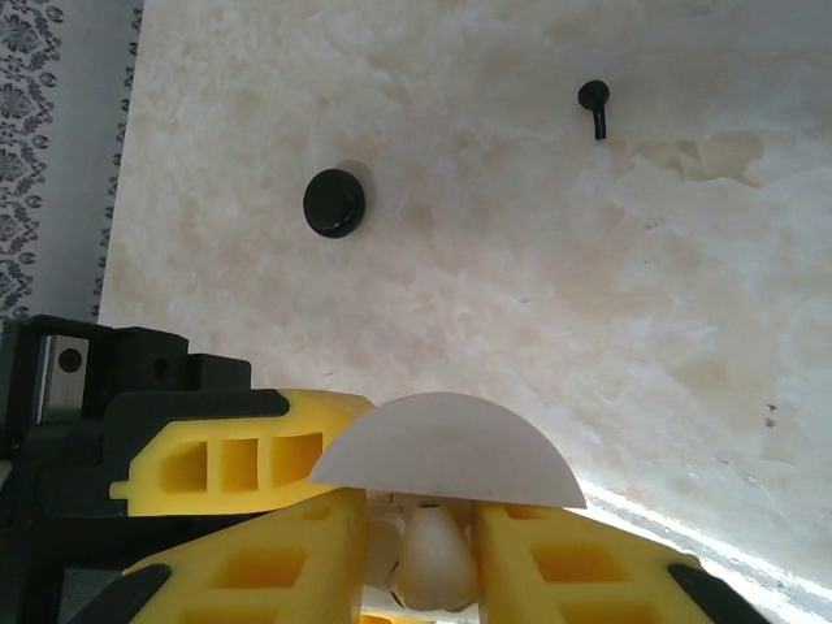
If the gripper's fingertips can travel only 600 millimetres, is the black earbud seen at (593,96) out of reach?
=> Nope.
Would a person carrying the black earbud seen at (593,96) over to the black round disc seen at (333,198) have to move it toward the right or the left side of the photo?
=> Left.
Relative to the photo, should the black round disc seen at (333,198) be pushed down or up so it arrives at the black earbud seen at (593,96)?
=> Up.
